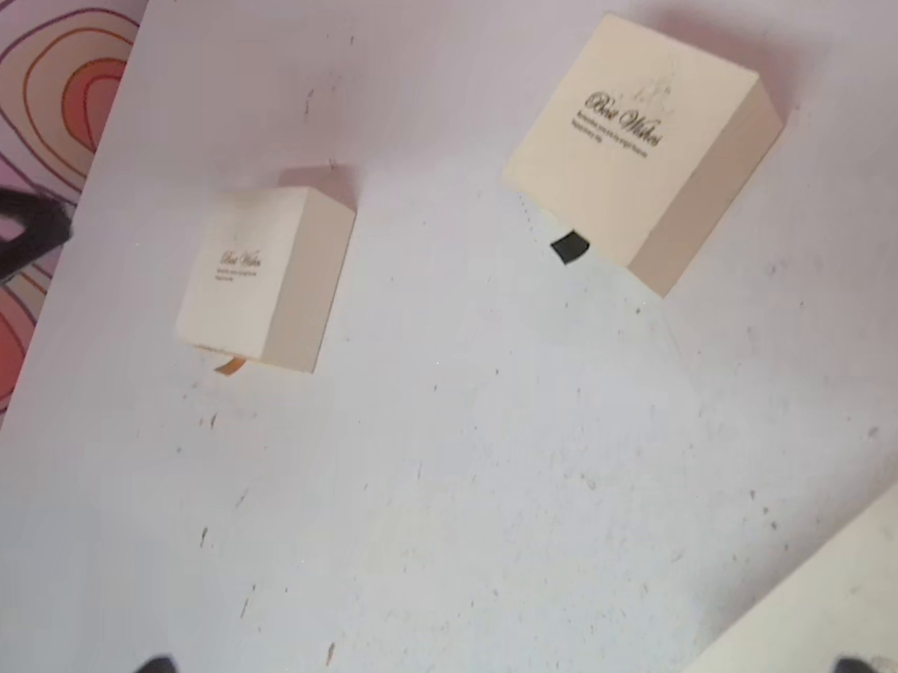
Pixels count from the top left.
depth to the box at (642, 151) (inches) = 10.6
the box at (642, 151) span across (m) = 0.086
